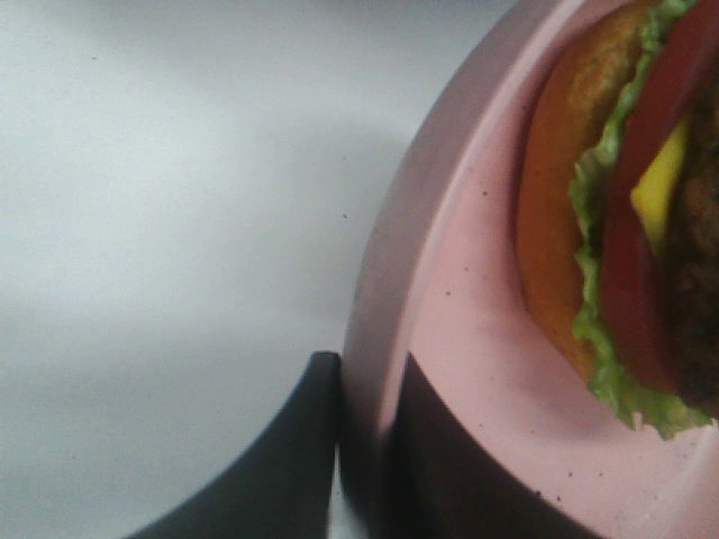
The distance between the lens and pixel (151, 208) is 0.21 m.
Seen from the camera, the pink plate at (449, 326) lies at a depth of 0.14 m.
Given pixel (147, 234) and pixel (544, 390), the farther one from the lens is pixel (147, 234).
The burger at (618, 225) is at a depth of 0.12 m.
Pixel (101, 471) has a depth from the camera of 0.22 m.
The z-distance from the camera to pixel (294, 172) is 0.25 m.
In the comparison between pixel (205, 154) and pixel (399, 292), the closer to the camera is pixel (399, 292).
